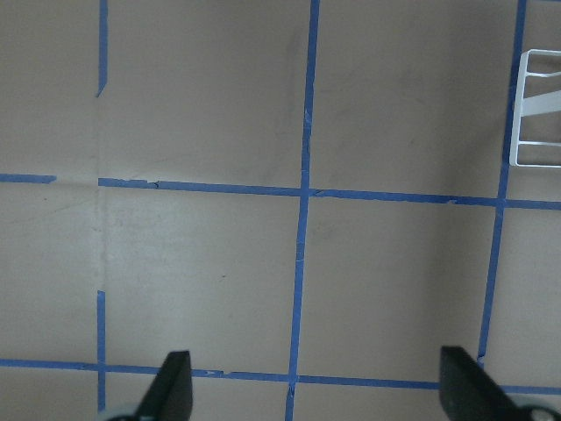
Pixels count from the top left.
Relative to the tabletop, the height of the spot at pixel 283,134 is 0 millimeters.
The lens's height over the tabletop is 492 millimeters.
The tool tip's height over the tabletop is 341 millimeters.
